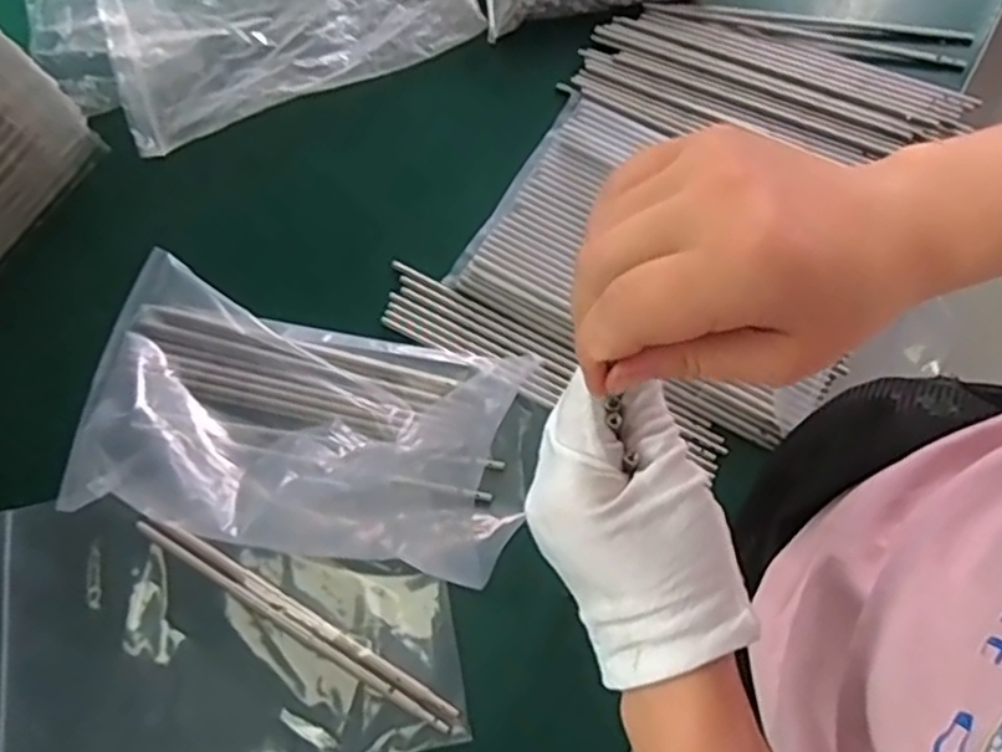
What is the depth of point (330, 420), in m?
0.510
